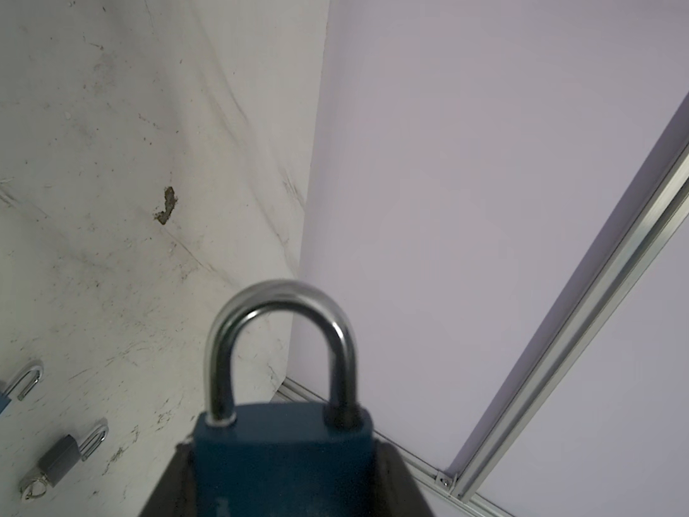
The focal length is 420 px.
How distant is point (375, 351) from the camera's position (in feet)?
2.588

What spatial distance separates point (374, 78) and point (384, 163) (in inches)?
4.18

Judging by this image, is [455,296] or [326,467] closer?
[326,467]

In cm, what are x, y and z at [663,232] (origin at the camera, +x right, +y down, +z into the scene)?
(30.9, -2.6, 46.7)

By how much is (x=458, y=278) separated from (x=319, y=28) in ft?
1.194

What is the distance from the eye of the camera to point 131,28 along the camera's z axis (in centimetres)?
24.4

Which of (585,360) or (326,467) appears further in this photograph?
(585,360)

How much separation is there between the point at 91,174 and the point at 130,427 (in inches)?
10.77

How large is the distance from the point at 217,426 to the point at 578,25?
0.482 m

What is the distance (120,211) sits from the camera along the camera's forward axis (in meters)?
0.294

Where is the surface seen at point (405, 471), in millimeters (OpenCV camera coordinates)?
(11, 37, 85)

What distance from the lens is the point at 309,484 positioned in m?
0.083

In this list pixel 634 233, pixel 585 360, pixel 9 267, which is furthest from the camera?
pixel 585 360

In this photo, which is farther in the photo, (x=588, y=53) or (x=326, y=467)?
(x=588, y=53)

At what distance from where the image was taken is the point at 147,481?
502 mm

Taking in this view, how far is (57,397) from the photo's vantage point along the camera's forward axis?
306mm

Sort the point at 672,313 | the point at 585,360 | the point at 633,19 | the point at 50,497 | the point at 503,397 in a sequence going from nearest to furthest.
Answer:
the point at 50,497
the point at 633,19
the point at 672,313
the point at 585,360
the point at 503,397

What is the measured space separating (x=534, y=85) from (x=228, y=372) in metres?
0.478

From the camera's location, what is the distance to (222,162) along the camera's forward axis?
39.3cm

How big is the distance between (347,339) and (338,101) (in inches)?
20.25

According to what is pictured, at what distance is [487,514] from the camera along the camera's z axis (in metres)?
0.846

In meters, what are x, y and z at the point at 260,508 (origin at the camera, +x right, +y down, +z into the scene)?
(-0.015, 0.040, 0.076)

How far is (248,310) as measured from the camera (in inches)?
3.40
